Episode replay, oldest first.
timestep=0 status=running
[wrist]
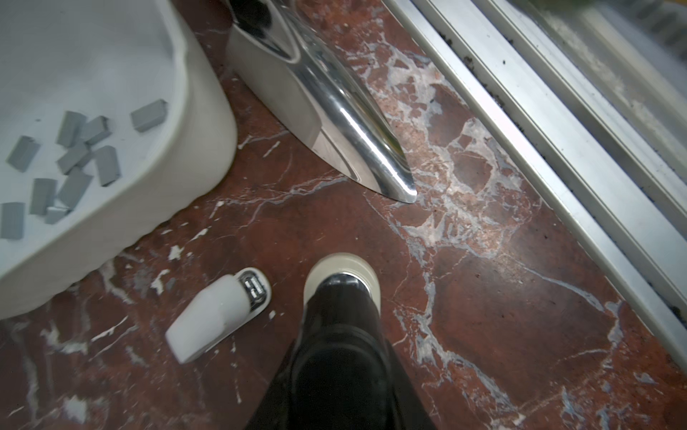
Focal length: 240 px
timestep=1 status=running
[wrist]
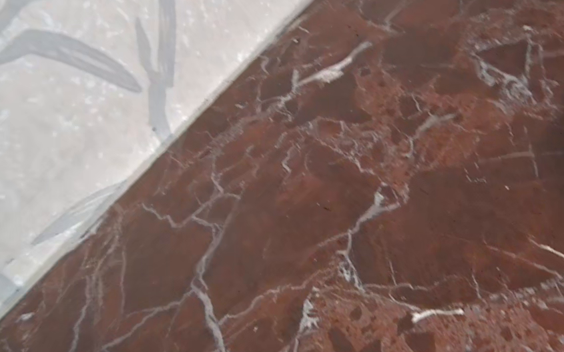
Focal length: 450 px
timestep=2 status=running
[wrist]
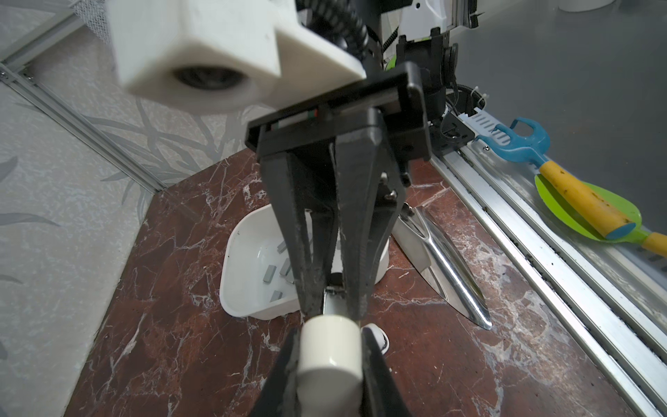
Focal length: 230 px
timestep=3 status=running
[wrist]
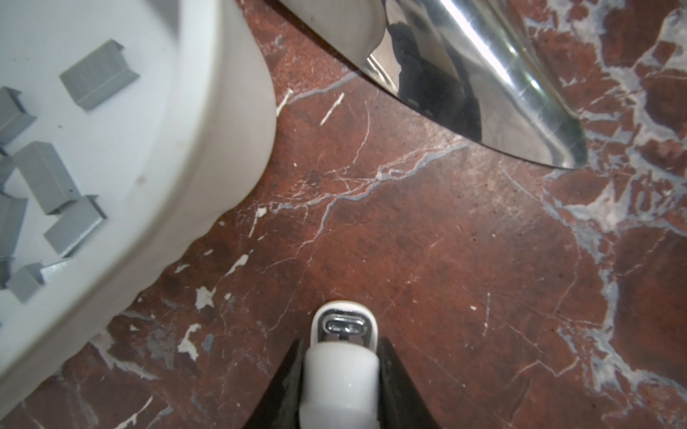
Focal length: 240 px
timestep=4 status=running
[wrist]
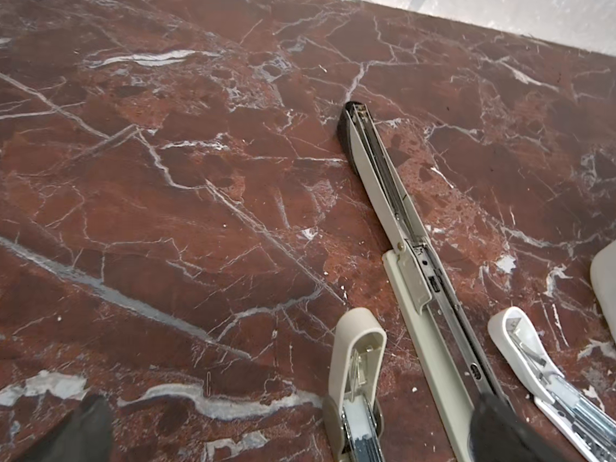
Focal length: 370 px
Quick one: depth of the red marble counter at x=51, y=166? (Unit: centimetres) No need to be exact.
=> Approx. 27 cm
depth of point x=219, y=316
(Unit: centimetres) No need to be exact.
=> Approx. 24 cm
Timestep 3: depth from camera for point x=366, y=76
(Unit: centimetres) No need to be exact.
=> Approx. 10 cm
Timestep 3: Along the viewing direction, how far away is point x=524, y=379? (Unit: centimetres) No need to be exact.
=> Approx. 11 cm
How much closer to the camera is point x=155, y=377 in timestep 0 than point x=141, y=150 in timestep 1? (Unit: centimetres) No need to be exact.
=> 29 cm
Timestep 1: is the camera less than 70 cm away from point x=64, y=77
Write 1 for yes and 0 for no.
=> 1
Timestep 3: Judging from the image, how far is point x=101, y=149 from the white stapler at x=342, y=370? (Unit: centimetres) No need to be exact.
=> Approx. 13 cm
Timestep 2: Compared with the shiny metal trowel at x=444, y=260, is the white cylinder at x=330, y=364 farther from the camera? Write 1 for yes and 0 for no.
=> 0
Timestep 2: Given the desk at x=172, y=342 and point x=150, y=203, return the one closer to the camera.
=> The desk at x=172, y=342
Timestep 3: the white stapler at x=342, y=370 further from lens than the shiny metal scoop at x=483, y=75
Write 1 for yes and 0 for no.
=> 0
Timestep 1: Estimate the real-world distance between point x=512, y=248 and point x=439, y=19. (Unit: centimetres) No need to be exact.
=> Approx. 25 cm
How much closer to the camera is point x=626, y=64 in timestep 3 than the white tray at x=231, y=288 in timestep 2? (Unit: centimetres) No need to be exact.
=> 24 cm
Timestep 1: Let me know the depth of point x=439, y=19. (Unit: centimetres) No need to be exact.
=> Approx. 44 cm
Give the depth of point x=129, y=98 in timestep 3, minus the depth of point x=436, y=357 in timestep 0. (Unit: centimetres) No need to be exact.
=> -4 cm
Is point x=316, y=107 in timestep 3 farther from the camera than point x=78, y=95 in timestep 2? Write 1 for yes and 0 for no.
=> 0
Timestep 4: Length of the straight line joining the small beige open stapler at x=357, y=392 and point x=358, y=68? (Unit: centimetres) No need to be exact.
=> Approx. 33 cm
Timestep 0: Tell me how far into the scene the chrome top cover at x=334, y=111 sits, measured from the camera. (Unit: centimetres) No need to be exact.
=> Approx. 16 cm
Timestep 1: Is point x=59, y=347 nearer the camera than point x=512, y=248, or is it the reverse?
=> Point x=512, y=248
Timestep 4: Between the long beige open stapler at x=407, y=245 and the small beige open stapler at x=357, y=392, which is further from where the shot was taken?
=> The long beige open stapler
